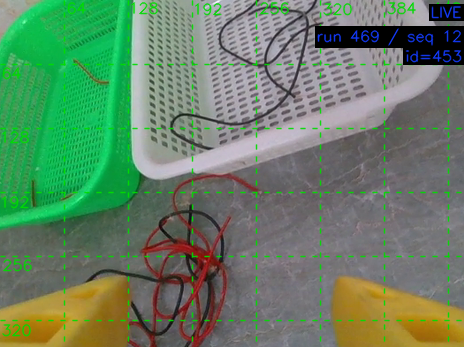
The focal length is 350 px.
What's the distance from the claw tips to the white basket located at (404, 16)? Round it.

Approximately 0.26 meters

